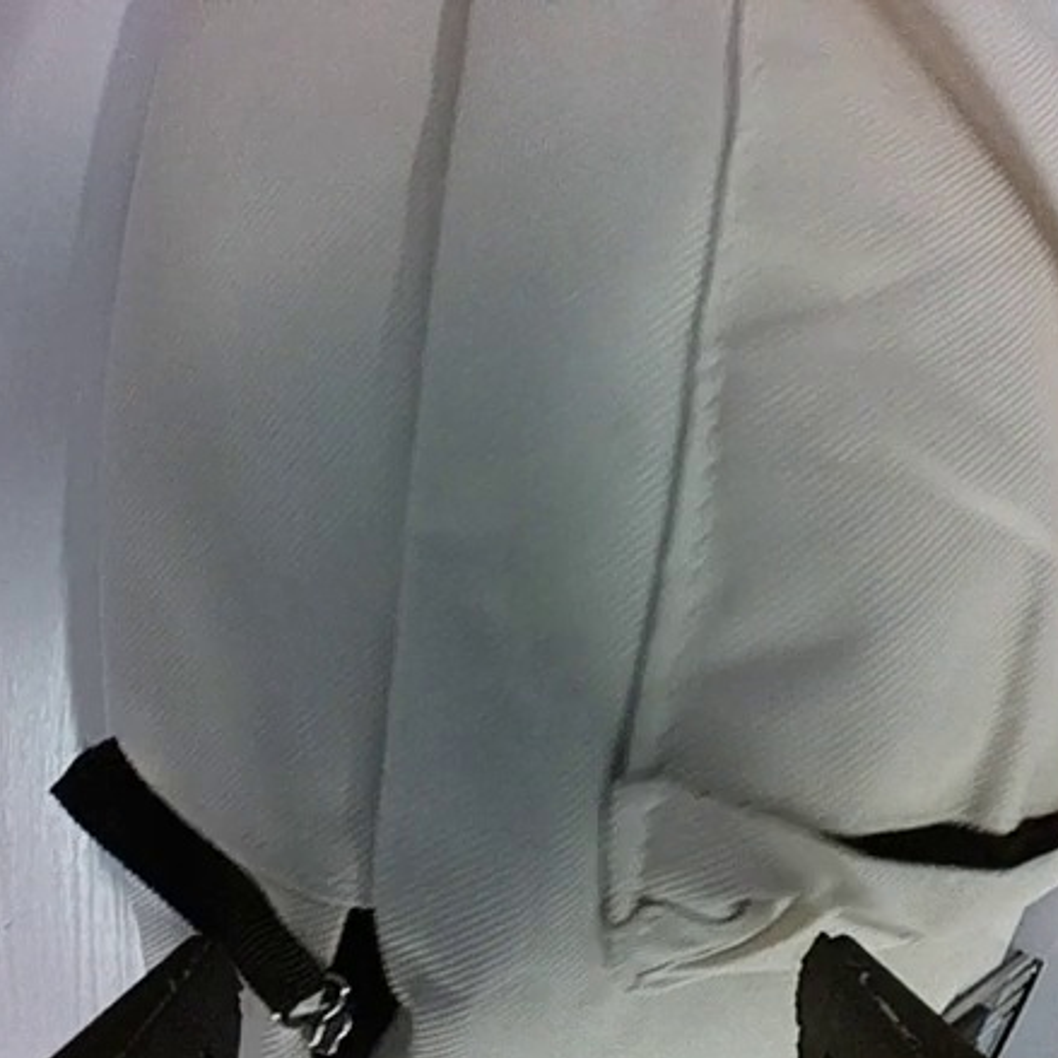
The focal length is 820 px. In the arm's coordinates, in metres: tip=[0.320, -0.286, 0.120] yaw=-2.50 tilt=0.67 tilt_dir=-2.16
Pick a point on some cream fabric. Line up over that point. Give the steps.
Cream fabric: pixel (461, 543)
Spot straight below the gripper: (483, 935)
Error right in the picture: about 0.006 m, after correcting for the viewing angle (in raw pixels, the point is left of the landing spot)
Error up in the picture: about 0.050 m
Picture right, in the arm's axes = (cos(yaw), sin(yaw)) = (cos(-2.50), sin(-2.50)) = (-0.801, -0.598)
Picture up, in the arm's axes = (-sin(yaw), cos(yaw)) = (0.598, -0.801)
Move = error right * picture right + error up * picture up = 0.006 * (-0.801, -0.598) + 0.050 * (0.598, -0.801) = (0.025, -0.044) m
New position = tip + move = (0.320, -0.286) + (0.025, -0.044) = (0.345, -0.330) m
Distance to move = sqrt(0.025^2 + (-0.044)^2) = 0.051 m
Lined up to begin with (within 0.02 m)? 0.051 >= 0.02, so no
